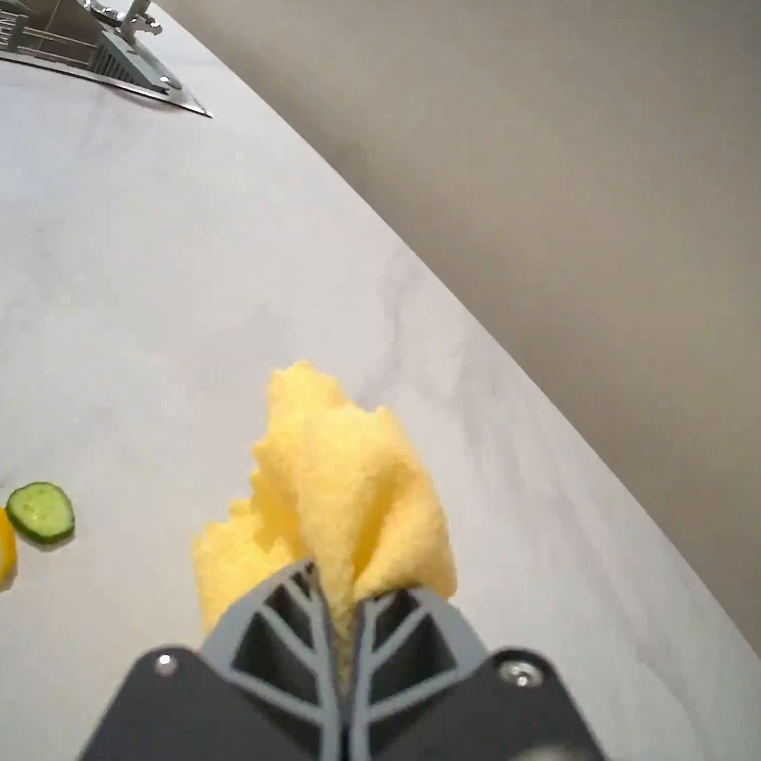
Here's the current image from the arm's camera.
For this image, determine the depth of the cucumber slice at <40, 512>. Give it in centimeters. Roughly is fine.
Approximately 21 cm.

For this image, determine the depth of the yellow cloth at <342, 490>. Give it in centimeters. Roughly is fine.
Approximately 10 cm.

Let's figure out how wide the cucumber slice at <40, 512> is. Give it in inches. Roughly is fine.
Around 1 in, I'd say.

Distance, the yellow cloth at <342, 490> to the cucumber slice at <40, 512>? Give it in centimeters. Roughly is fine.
About 18 cm apart.

